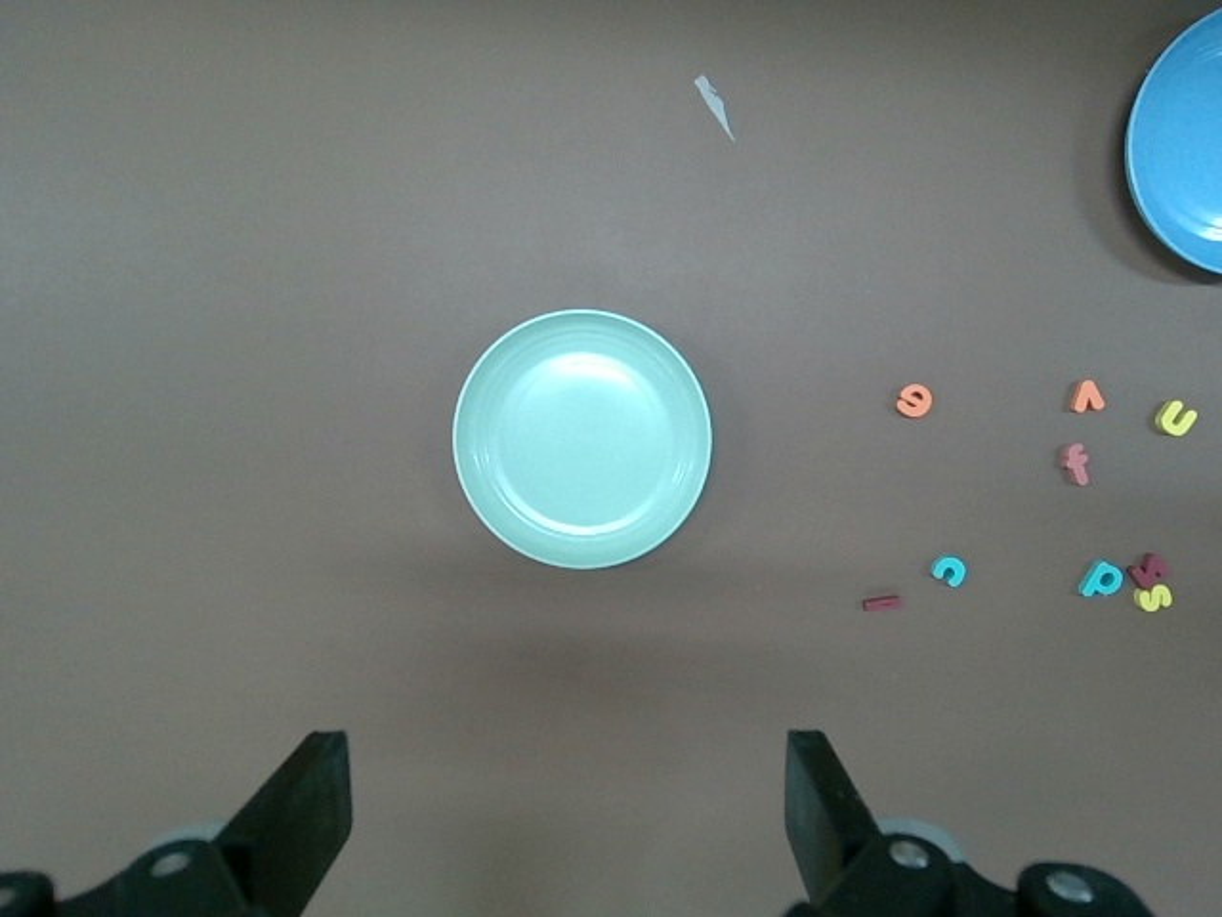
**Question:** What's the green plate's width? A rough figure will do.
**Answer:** 20 centimetres

